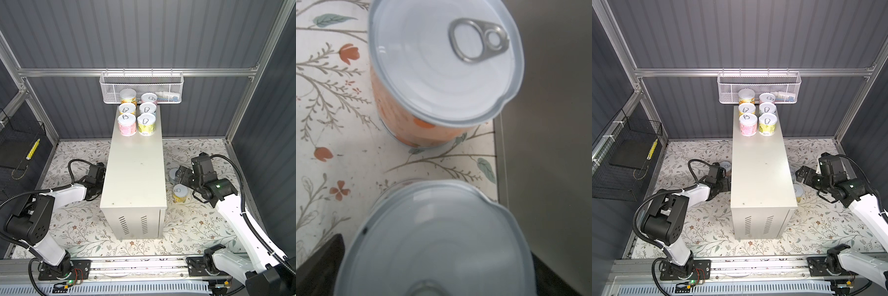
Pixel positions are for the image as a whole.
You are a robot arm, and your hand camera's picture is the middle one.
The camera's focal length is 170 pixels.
quick q: the counter at pixel x=582, y=128 under 7 centimeters from the cam? True or false?
false

Given the point at x=446, y=175 and the orange can at pixel x=441, y=69, return the one closer to the camera.
orange can at pixel x=441, y=69

What distance separates the orange can at pixel x=441, y=69 from the counter at pixel x=582, y=128 in centimetres?
7.3

What's the depth to the point at x=433, y=88 in centimetres?
7.3

Tell me the distance from the viewpoint to the point at x=467, y=14. (Unit: centimetres)
8.4

Report the depth value at the point at x=433, y=99. (Unit: centimetres)
7.3

From where this photo was taken, how far away is the point at x=385, y=60 in centimetres?
6.7

